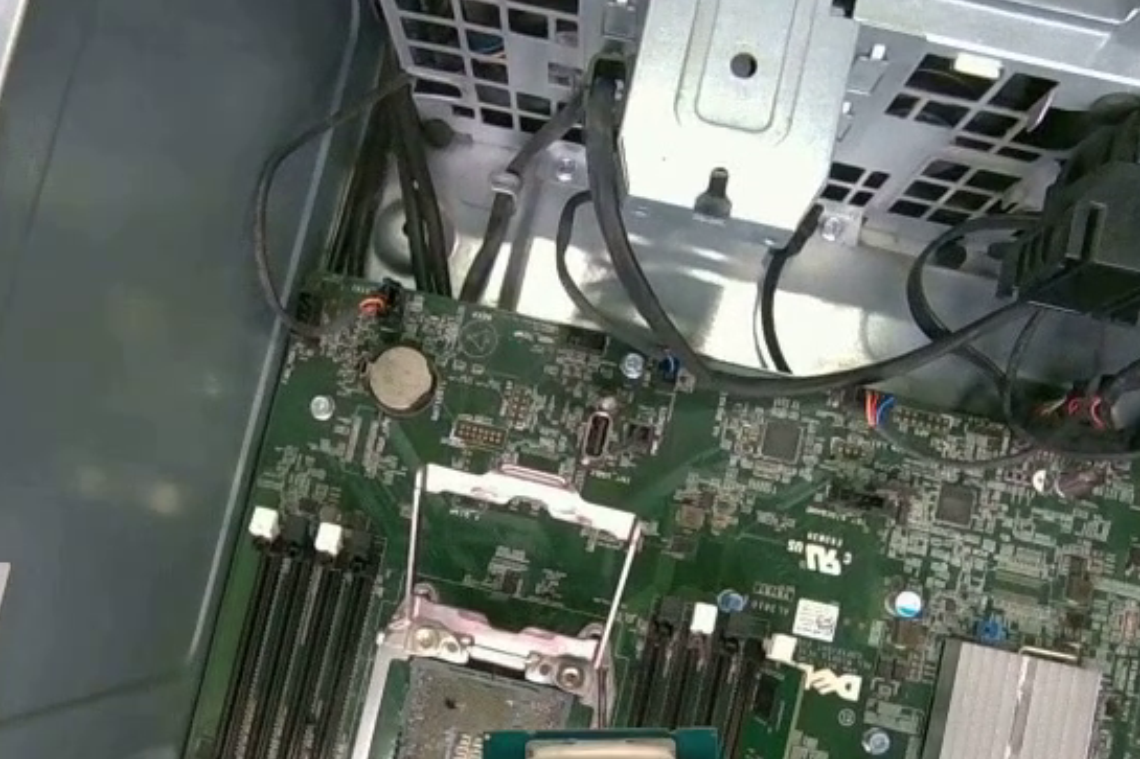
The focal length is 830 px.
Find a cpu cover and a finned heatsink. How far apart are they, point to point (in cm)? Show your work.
Cpu cover: pixel (517, 490), depth ≈ 26.5 cm
Finned heatsink: pixel (1015, 716), depth ≈ 24.7 cm
Difference across the image ≈ 16.5 cm
Depth difference = 26.5 - 24.7 = 1.8 cm
Total distance = √(difference across the image² + depth difference²) = √(16.5² + 1.8²) = 16.6 cm
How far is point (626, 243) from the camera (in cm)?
20.8
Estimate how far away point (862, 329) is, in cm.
28.1
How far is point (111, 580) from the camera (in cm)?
20.3
